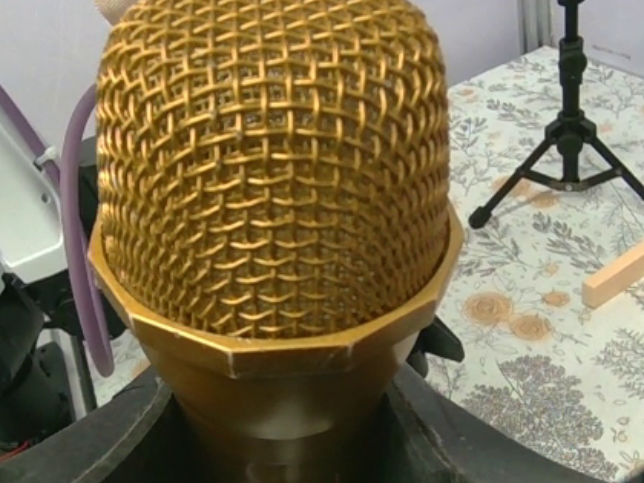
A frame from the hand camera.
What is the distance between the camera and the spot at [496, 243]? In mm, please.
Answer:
629 millimetres
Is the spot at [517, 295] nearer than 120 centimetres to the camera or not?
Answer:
Yes
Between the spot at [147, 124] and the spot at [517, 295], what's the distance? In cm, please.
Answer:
53.3 centimetres
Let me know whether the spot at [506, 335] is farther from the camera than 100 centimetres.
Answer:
No
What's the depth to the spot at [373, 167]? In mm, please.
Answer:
74 millimetres
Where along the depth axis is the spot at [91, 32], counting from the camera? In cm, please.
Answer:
72.5 centimetres
